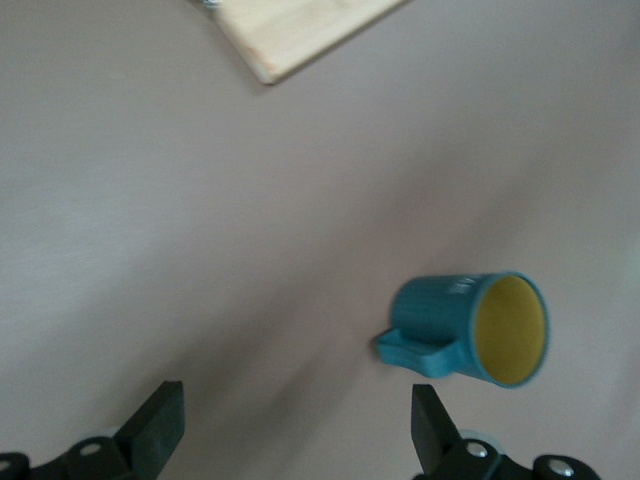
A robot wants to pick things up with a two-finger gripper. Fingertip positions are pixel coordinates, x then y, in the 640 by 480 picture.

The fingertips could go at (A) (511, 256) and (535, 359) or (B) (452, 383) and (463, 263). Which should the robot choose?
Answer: B

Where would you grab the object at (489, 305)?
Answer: [[472, 385], [483, 267]]

